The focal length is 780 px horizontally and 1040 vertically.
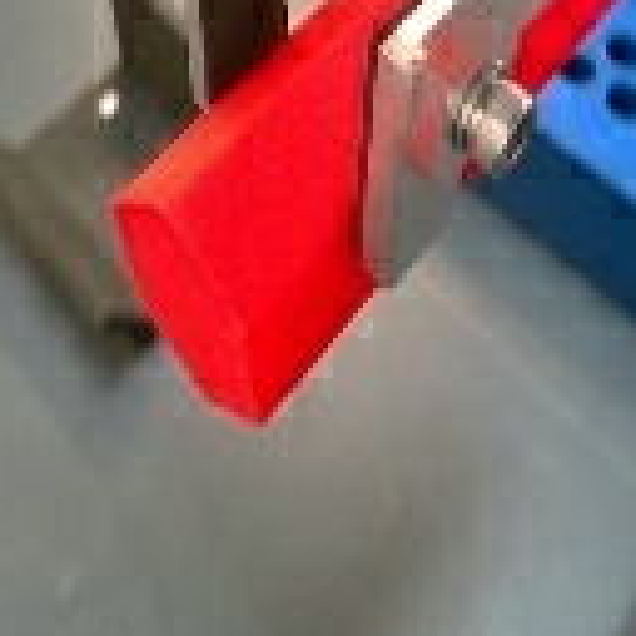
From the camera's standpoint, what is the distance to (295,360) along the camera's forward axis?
13.3 centimetres

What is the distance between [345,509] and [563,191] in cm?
14.7

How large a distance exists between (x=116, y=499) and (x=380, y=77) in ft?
0.808

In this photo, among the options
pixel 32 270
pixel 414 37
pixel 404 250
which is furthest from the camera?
pixel 32 270

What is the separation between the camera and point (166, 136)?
0.401 m

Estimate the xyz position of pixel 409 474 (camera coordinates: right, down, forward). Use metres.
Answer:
(0.038, 0.049, 0.330)

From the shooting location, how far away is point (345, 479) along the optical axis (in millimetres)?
328

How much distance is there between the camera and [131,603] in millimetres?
304

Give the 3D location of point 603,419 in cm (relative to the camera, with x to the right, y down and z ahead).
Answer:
(12.3, 3.3, 34.2)

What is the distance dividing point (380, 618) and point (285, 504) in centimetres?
5.2

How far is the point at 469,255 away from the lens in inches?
14.94

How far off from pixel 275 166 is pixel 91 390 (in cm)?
24.3

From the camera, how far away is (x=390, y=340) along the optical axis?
35.8 centimetres

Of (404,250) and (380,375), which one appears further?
(380,375)

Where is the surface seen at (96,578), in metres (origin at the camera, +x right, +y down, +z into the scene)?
(-0.089, 0.079, 0.308)

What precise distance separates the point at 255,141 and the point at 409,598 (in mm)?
215

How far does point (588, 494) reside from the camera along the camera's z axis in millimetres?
327

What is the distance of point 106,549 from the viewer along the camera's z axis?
0.314 metres

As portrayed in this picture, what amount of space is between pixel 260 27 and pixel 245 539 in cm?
20.6

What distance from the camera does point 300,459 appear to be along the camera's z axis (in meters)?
0.332

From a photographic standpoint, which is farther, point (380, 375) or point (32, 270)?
point (32, 270)

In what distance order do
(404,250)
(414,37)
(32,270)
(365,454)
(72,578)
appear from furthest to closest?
1. (32,270)
2. (365,454)
3. (72,578)
4. (404,250)
5. (414,37)

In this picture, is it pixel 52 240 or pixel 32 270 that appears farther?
pixel 32 270
